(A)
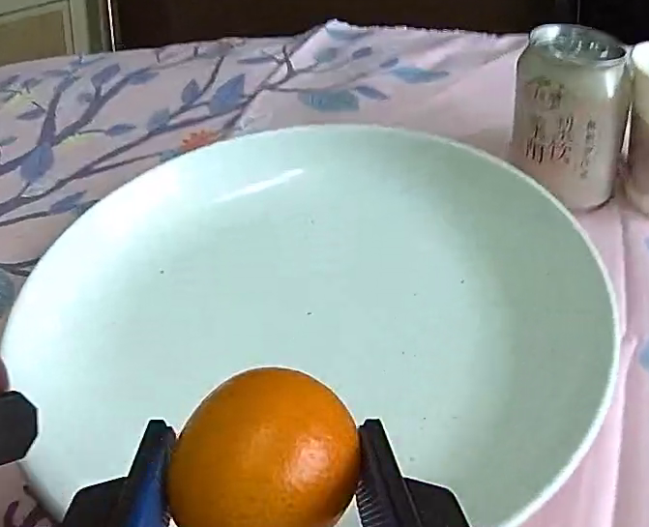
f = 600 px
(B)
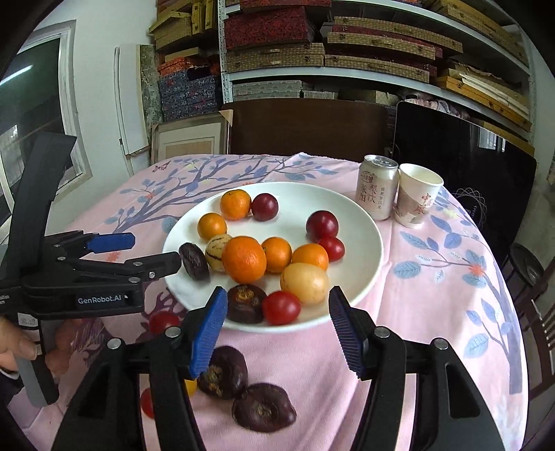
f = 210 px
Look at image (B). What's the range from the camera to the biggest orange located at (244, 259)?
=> 182 millimeters.
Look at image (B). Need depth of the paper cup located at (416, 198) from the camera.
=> 254 millimeters.
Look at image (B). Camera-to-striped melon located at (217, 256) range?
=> 211 millimeters.
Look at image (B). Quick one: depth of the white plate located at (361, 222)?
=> 261 millimeters.
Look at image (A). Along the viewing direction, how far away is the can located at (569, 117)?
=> 280 millimeters.
